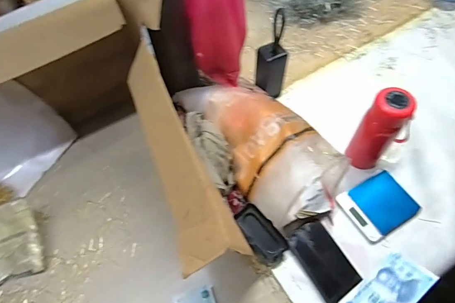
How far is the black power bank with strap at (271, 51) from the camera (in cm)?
69.4
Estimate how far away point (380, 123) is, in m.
0.563
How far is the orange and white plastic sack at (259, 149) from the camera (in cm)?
62.4
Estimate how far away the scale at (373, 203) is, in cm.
61.1
